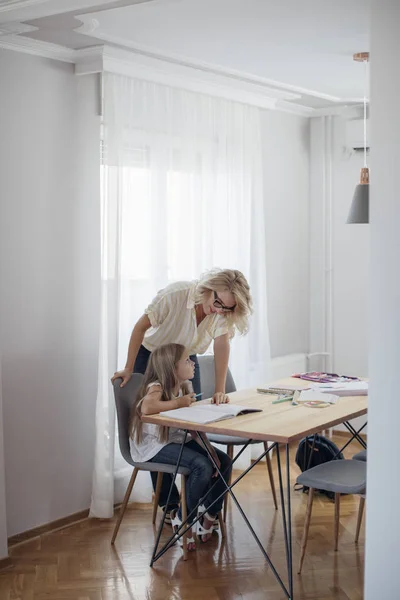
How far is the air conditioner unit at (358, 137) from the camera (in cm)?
625.4
